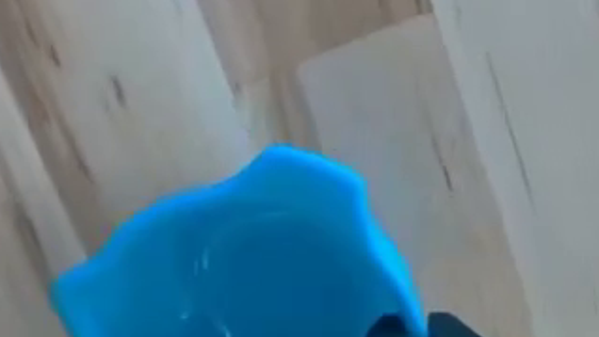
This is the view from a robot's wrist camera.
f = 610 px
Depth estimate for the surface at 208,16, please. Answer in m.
Approx. 0.130 metres.
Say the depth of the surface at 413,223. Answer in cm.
Approx. 12.8 centimetres.
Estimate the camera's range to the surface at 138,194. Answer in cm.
Approx. 13.6 centimetres.
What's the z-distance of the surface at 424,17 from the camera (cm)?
Approx. 12.3 centimetres.
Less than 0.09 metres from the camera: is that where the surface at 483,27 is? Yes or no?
No.
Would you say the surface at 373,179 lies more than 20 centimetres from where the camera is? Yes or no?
No.
